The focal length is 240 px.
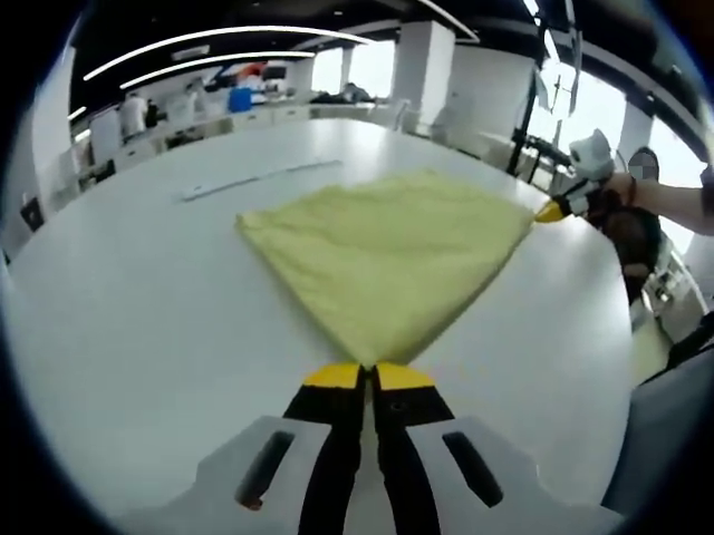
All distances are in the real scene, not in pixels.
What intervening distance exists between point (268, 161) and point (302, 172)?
0.104 metres

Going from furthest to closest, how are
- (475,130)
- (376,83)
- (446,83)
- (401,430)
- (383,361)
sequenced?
(376,83), (475,130), (446,83), (383,361), (401,430)

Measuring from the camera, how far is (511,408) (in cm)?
10.6

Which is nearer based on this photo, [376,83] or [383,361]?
[383,361]

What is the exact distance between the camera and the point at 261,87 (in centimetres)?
383.7

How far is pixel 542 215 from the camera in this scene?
11.25 inches

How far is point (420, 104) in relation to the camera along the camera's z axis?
344.3cm

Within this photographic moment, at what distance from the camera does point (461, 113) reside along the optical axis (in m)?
3.791

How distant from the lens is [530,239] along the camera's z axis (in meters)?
0.274

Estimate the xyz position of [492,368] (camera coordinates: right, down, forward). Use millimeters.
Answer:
(84, 71, 129)

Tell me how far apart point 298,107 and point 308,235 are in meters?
2.356

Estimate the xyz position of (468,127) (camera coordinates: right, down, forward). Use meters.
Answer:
(2.039, -2.678, 3.863)

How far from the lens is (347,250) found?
20.2cm

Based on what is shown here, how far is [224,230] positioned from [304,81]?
7089 mm

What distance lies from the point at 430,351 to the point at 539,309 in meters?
0.126

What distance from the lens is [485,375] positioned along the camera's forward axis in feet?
0.412
